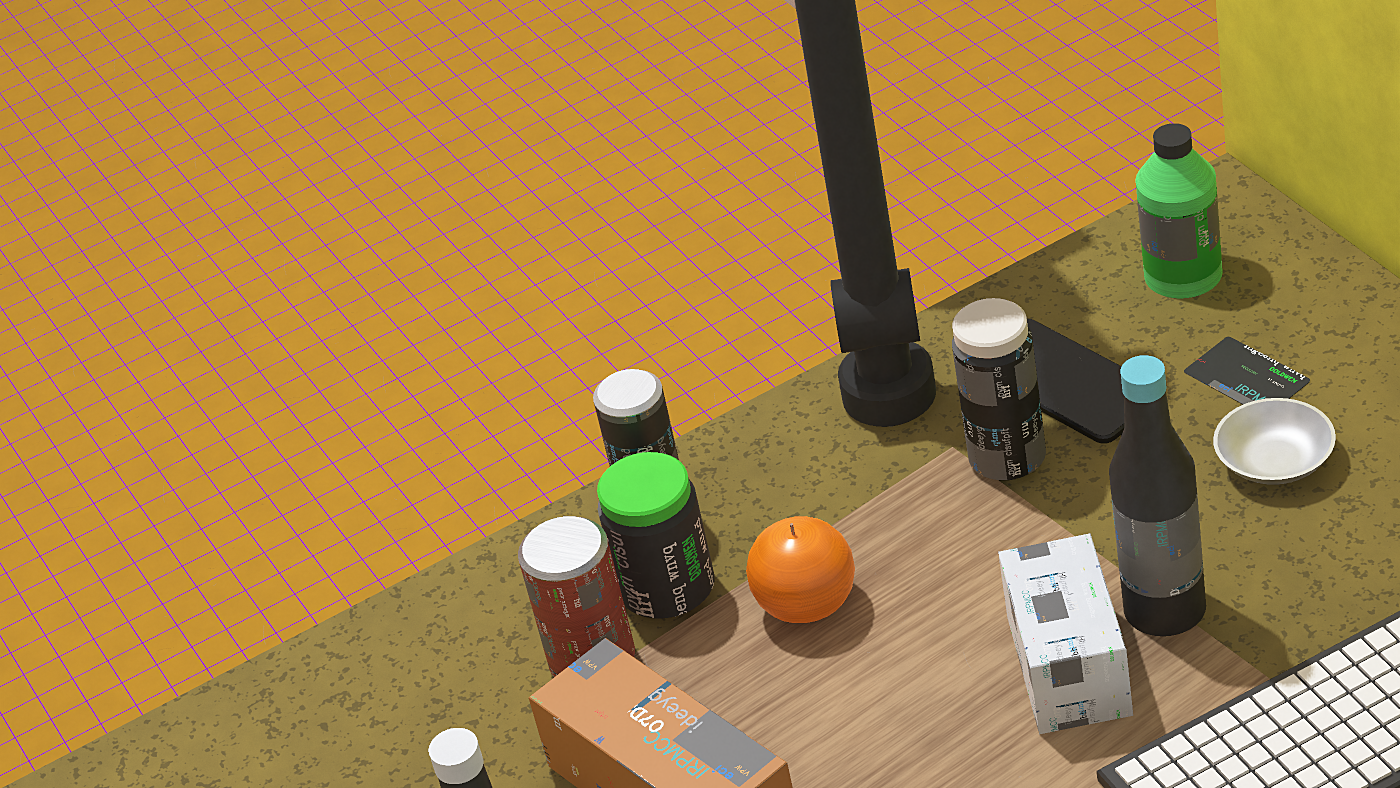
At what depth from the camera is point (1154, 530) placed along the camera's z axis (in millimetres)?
2185

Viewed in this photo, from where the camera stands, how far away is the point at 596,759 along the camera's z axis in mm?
2177

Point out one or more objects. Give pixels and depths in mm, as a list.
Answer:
- jar (655, 535): 2288 mm
- bottle (1155, 510): 2172 mm

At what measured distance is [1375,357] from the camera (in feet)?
8.010

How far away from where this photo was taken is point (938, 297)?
4.004 metres

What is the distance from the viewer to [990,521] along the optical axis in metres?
2.372

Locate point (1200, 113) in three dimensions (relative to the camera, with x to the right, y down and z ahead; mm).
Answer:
(674, -378, 4203)

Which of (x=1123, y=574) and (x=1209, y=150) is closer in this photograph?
(x=1123, y=574)

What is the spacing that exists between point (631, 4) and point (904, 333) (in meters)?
2.283

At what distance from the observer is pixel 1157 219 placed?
2.485m

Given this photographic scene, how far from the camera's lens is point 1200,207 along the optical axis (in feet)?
8.120

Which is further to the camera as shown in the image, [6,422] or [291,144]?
[291,144]

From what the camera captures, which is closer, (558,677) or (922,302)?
(558,677)

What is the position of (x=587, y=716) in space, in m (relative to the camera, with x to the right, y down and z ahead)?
(-0.079, 0.226, 2.185)

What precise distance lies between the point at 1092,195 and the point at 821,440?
5.623 ft

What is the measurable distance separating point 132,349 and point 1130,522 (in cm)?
227.9

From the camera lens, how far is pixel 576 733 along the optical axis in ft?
7.144

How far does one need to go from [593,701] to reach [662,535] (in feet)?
0.507
